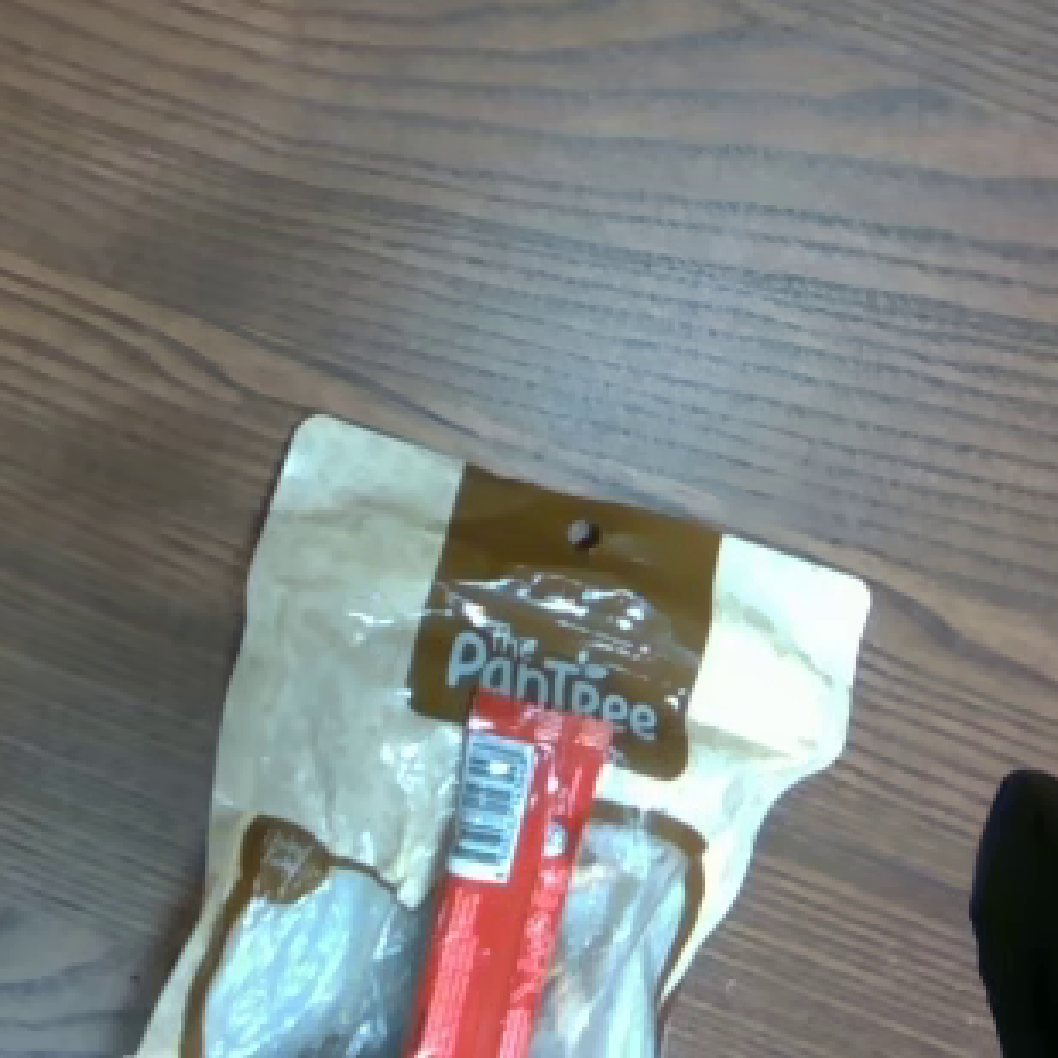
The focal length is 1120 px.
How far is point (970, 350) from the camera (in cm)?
28.7
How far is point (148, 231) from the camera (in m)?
0.286
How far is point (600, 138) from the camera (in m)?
0.286
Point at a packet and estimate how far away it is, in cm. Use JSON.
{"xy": [450, 583], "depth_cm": 27.0}
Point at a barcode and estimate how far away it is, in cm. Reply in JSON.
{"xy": [494, 761], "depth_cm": 25.8}
